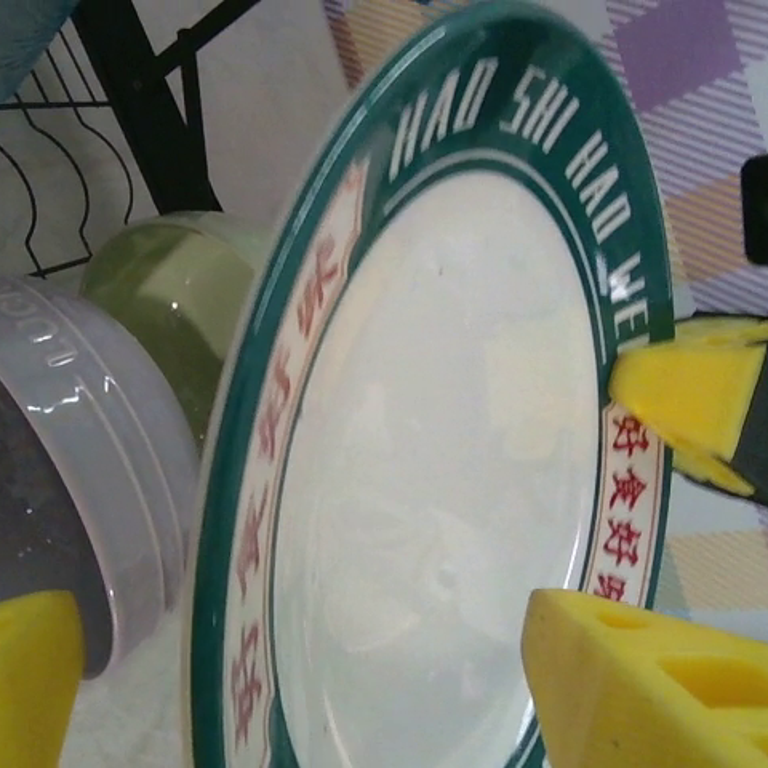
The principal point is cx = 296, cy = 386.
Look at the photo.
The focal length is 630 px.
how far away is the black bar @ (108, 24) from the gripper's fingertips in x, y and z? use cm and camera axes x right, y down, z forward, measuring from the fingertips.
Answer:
(-10.8, -24.1, 26.3)
